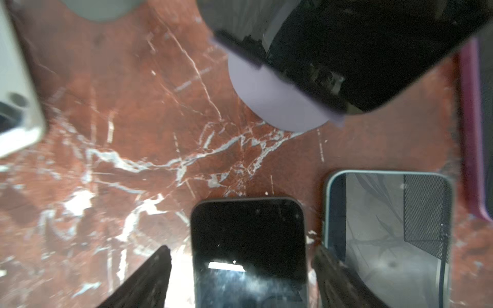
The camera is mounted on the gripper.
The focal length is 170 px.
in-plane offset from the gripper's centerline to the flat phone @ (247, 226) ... right 4mm / up 3mm
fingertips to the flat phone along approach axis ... 15mm
